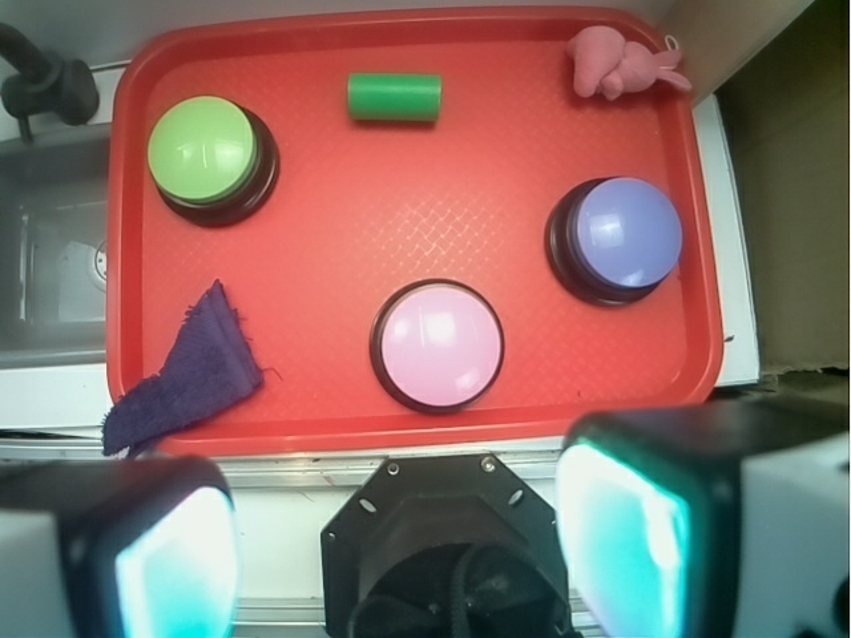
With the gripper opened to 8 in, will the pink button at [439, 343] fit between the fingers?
yes

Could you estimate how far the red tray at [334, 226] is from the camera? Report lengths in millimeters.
301 mm

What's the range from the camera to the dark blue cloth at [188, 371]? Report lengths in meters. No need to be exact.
0.28 m

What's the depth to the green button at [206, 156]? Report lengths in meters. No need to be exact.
0.27 m

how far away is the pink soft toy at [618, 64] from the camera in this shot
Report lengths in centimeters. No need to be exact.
28 cm

